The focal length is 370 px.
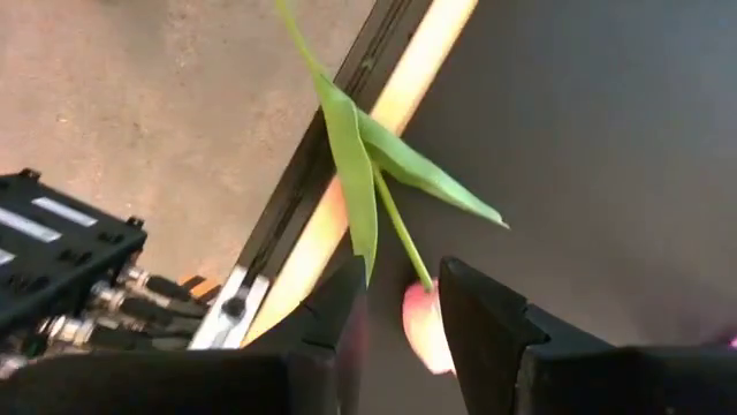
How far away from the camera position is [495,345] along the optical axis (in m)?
0.070

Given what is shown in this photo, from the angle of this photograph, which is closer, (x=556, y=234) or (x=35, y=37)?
(x=556, y=234)

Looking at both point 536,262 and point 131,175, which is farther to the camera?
point 131,175

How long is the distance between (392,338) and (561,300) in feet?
0.317

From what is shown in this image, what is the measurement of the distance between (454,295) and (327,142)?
0.351ft

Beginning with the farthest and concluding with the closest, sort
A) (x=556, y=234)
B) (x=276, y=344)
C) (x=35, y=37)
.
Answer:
1. (x=35, y=37)
2. (x=556, y=234)
3. (x=276, y=344)

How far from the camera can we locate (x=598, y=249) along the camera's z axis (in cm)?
20.3

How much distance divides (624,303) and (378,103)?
0.180 metres

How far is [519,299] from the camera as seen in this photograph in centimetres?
7.7

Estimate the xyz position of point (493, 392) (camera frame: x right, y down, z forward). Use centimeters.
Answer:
(2.3, 3.6, 7.2)

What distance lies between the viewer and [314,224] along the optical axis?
0.597 ft

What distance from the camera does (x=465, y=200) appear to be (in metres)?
0.175

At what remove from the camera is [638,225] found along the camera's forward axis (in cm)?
20.3

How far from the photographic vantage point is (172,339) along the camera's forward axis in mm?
171

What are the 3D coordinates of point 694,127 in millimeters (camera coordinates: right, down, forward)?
(168, -42, 194)

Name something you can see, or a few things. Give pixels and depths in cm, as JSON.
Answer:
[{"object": "blossom", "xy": [425, 329], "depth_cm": 17.3}]

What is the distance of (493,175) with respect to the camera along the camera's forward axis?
18.7 cm

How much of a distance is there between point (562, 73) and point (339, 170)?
0.387 feet
